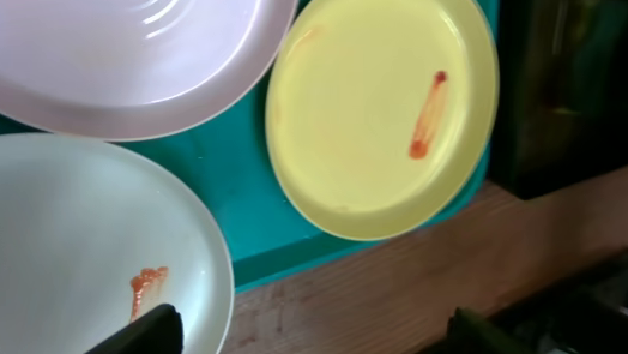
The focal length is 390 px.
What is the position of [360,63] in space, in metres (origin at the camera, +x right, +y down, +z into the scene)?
(0.031, -0.077, 0.264)

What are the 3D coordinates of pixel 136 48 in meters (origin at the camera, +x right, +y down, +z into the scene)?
(-0.094, -0.067, 0.205)

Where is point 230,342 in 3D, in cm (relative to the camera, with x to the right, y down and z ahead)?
(-6.3, 12.4, 28.8)

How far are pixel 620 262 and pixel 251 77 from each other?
54.5 centimetres

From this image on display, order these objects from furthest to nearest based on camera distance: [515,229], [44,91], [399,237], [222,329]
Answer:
[515,229], [399,237], [222,329], [44,91]

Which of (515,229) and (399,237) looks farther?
(515,229)

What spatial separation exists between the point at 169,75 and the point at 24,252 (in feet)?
0.410

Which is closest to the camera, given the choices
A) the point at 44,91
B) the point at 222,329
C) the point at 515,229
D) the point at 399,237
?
the point at 44,91

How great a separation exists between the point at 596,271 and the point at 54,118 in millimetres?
586

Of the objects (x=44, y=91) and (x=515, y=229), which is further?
(x=515, y=229)

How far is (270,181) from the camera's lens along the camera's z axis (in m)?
0.263

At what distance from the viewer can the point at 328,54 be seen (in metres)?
0.253

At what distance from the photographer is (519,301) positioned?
438mm

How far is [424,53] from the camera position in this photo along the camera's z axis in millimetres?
283

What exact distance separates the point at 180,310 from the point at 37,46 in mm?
167

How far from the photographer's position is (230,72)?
0.224m

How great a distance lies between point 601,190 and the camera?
1.467 feet

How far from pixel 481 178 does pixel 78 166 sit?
0.294 metres

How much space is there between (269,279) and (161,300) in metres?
0.071

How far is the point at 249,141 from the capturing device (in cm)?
24.9

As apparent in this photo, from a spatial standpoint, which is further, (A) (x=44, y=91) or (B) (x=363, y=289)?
(B) (x=363, y=289)

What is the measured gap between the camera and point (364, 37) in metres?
0.260

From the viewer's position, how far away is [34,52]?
0.186 m
